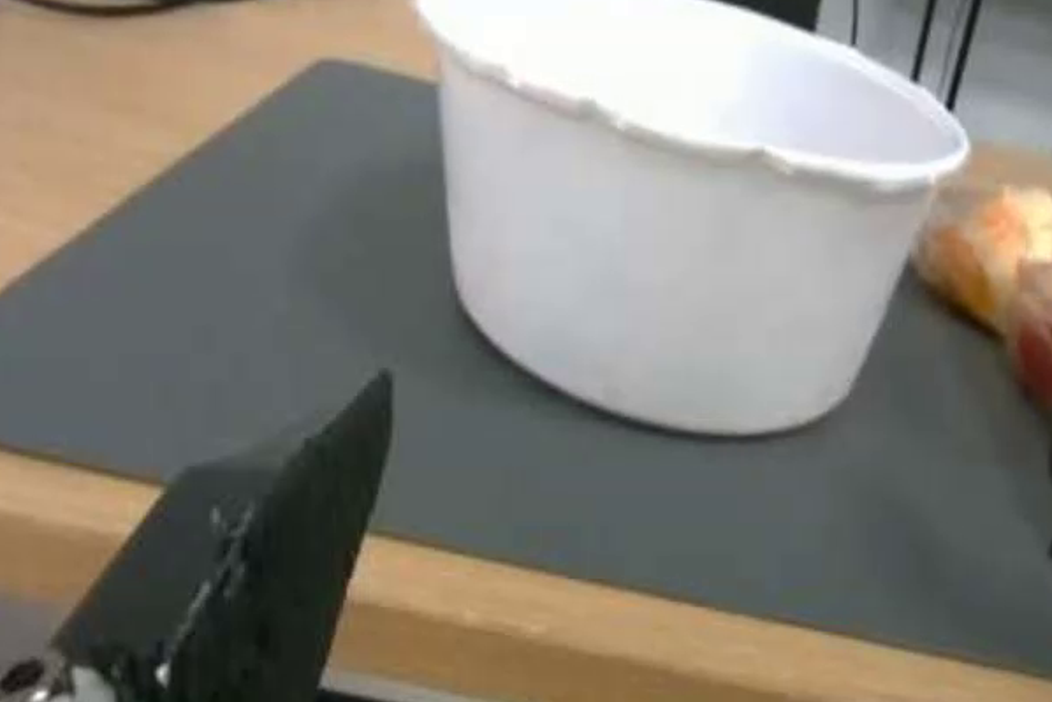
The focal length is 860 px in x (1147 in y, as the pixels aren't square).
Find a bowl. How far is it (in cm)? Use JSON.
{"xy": [688, 213], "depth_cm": 29.0}
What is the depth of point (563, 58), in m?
0.451
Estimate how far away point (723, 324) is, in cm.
31.1
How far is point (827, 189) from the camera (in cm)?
29.1
